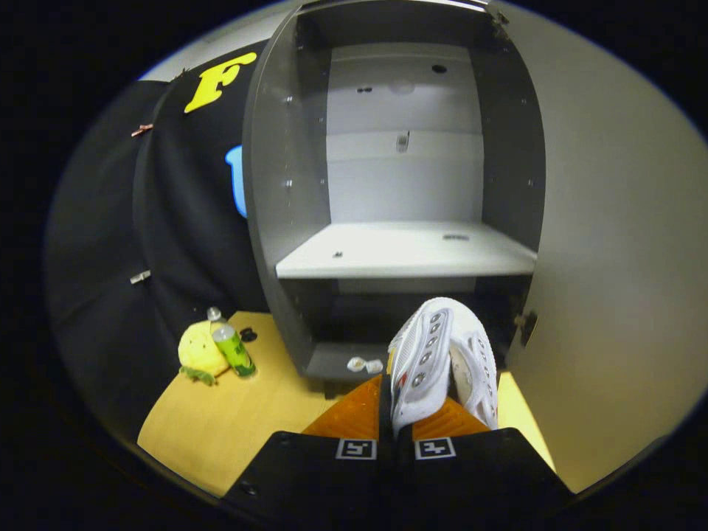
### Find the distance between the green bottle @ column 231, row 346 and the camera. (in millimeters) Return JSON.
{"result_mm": 411}

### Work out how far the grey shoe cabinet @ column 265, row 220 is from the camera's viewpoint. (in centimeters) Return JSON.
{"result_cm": 26.5}

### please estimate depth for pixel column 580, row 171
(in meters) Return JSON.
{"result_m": 0.135}

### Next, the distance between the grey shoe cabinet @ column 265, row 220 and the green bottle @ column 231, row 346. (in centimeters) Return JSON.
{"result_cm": 31.1}

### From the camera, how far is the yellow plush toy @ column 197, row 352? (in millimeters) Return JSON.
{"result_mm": 418}

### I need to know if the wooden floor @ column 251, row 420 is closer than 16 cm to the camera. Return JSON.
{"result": false}

